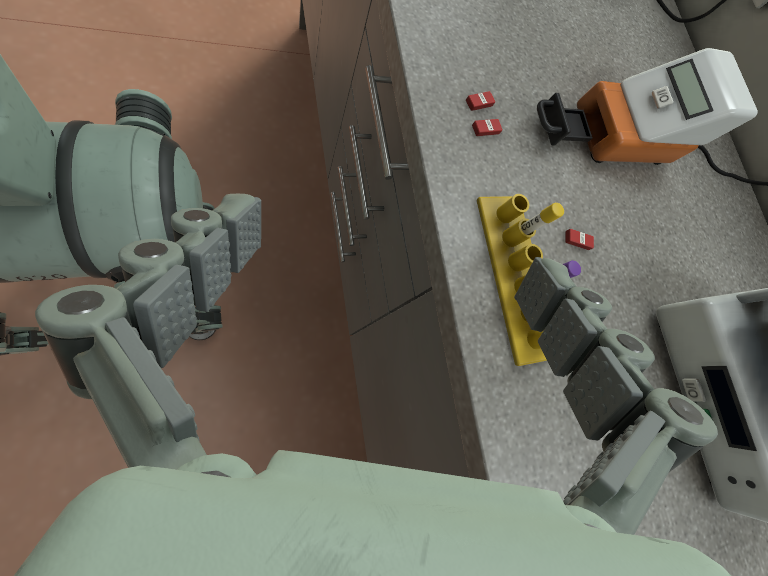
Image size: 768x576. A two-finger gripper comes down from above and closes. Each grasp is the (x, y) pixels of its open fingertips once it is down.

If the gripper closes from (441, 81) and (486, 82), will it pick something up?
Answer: No

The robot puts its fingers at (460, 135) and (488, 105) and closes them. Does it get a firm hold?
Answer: No

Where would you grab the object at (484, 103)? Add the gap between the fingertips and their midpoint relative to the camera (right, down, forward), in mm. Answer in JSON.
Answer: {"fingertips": [[472, 90], [486, 115]], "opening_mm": 39, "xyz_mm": [126, -244, 451]}

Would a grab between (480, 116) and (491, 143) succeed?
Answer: Yes

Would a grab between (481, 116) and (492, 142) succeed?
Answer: Yes

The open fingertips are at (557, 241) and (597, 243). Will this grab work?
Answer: Yes

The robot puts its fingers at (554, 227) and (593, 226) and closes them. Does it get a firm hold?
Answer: No

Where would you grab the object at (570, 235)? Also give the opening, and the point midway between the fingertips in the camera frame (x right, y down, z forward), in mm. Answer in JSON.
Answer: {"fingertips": [[577, 227], [577, 254]], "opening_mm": 39, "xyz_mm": [249, -61, 441]}

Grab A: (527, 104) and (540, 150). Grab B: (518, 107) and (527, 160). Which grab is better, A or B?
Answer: A

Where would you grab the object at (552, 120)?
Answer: [[530, 99], [548, 156]]

